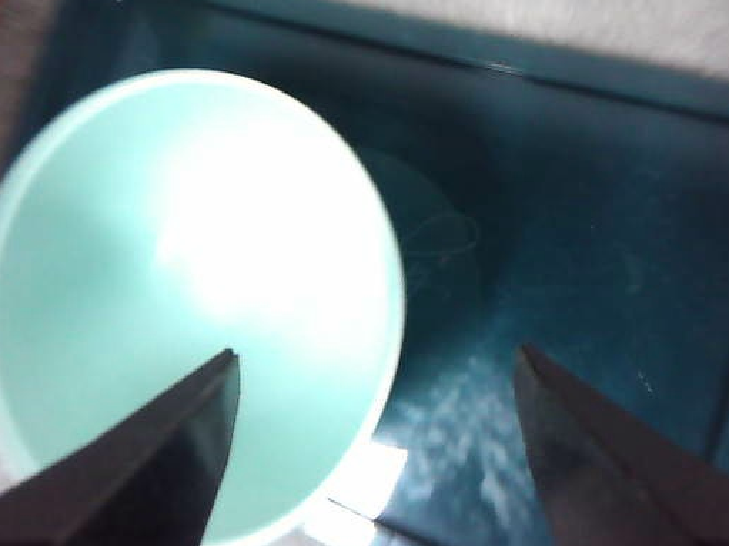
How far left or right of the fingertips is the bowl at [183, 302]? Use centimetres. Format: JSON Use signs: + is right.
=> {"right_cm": -6.5}
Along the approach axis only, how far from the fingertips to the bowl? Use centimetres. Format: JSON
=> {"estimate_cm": 8.8}
